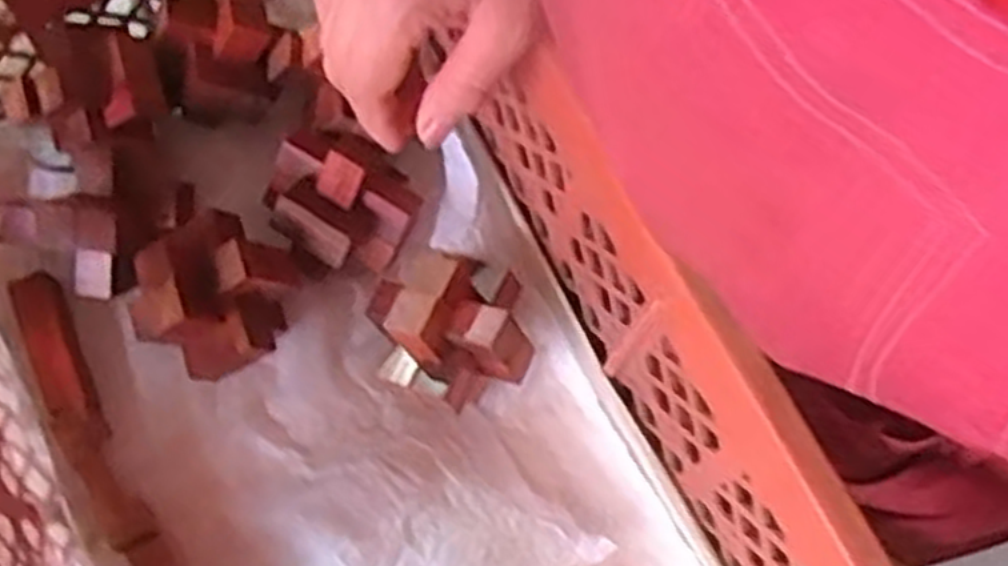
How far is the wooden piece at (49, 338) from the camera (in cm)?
54.8
